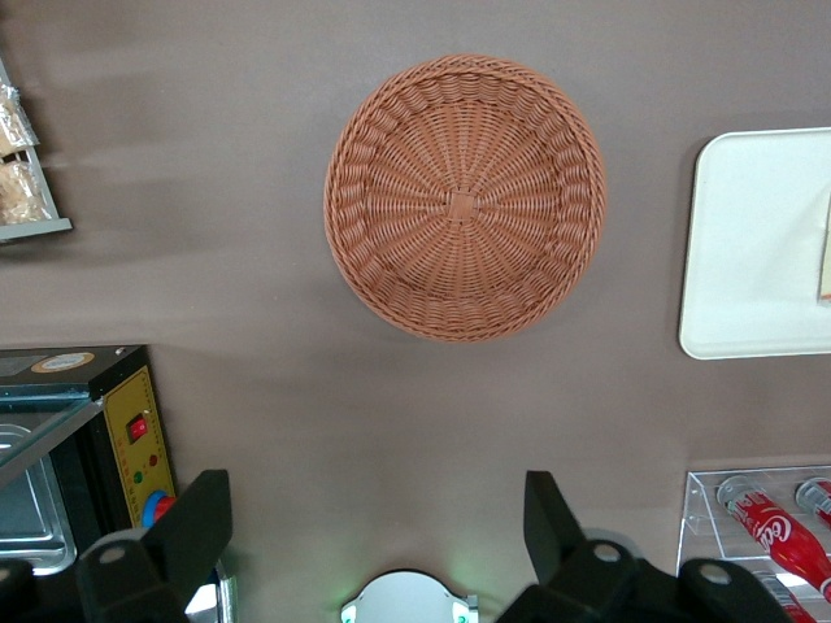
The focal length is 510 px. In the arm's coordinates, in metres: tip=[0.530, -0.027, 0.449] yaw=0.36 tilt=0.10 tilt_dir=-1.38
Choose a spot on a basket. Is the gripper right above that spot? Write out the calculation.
Basket: pixel (465, 194)
Where the gripper would land: (412, 265)
Gap right in the image ~ 0.060 m
Gap up in the image ~ 0.080 m
Image right, in the arm's axes = (cos(yaw), sin(yaw)) = (cos(0.36), sin(0.36)) = (0.936, 0.352)
Image up, in the arm's axes = (-sin(yaw), cos(yaw)) = (-0.352, 0.936)
Move = gap right * image right + gap up * image up = 0.060 * (0.936, 0.352) + 0.080 * (-0.352, 0.936) = (0.028, 0.096) m
New position = tip + move = (0.530, -0.027) + (0.028, 0.096) = (0.558, 0.069) m
Distance to move = sqrt(0.028**2 + 0.096**2) = 0.100 m
Lined up (within 0.02 m)? 0.100 >= 0.02, so no
